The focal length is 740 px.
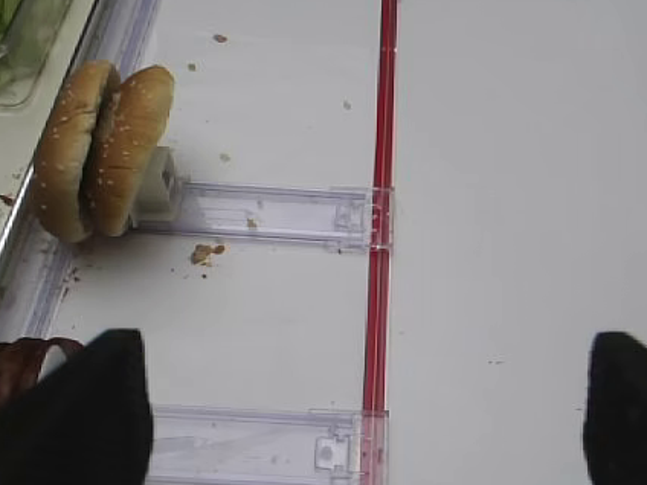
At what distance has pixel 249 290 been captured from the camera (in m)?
0.39

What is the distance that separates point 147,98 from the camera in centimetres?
34.7

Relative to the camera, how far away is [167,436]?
34.9cm

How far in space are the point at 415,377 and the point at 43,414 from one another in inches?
11.22

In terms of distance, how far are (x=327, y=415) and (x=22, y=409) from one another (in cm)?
26.9

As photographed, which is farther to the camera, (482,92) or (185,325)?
(482,92)

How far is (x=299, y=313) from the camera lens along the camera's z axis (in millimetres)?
382

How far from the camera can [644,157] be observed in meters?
0.44

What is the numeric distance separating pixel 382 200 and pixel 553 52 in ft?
0.56

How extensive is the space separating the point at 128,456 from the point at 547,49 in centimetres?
44.1

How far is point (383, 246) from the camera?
40.3 centimetres

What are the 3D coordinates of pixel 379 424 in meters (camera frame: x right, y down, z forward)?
(0.026, 0.084, 0.352)

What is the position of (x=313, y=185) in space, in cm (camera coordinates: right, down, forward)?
(-0.6, -3.3, 42.4)

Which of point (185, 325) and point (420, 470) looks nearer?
point (420, 470)

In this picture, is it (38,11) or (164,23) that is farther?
(164,23)

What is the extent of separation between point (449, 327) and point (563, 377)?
2.35 inches

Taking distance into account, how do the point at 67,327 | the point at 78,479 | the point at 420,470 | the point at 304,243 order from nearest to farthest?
the point at 78,479
the point at 420,470
the point at 67,327
the point at 304,243

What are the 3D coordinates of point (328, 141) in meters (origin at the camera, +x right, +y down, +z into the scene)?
(0.003, -0.061, 0.441)

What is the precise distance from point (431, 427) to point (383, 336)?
0.05m

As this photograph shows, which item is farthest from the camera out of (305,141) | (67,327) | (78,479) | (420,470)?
(305,141)

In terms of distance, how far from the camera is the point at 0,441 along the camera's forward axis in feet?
0.29

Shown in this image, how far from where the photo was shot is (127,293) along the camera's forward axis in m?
0.39

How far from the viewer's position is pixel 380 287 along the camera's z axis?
0.39 m
